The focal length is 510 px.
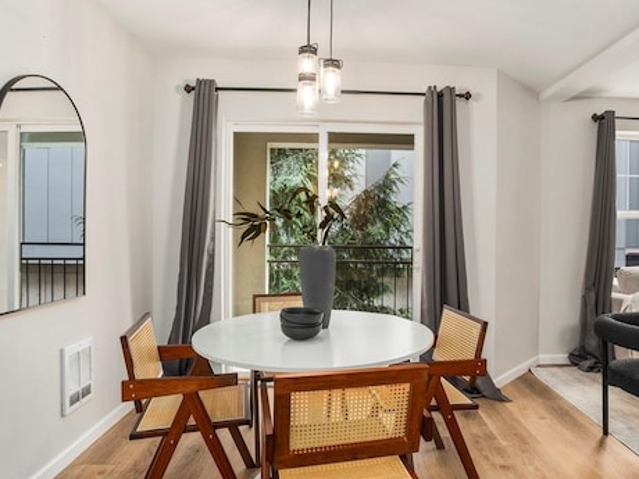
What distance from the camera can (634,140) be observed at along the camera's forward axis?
473 cm

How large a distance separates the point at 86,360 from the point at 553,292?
366 cm

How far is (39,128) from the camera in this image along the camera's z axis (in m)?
2.41

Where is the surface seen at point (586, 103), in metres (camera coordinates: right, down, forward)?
(2.42, -1.23, 4.43)

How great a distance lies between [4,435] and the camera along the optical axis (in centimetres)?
223

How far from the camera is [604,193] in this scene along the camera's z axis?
4.25 m

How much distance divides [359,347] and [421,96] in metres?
2.38

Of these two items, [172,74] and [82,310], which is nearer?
[82,310]

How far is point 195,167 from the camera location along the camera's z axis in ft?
12.0

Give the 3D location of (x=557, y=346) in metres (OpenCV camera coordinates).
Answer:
(2.11, 0.95, 4.41)

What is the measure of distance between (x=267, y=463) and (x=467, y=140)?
287 cm

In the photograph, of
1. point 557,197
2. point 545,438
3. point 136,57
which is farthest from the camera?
point 557,197

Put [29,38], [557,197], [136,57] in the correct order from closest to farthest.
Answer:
[29,38], [136,57], [557,197]

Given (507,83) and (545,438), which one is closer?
(545,438)

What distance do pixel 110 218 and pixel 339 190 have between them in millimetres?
1613

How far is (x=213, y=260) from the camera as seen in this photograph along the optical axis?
375 centimetres

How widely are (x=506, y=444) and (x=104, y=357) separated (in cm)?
232

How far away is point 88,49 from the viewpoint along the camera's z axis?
2861mm

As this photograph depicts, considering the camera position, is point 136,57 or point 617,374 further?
point 136,57

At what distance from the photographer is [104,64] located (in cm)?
305

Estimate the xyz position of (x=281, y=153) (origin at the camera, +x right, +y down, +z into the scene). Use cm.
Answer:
(-29, -67, 400)

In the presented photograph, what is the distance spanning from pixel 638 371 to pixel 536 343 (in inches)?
74.5

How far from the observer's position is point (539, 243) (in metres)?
4.37
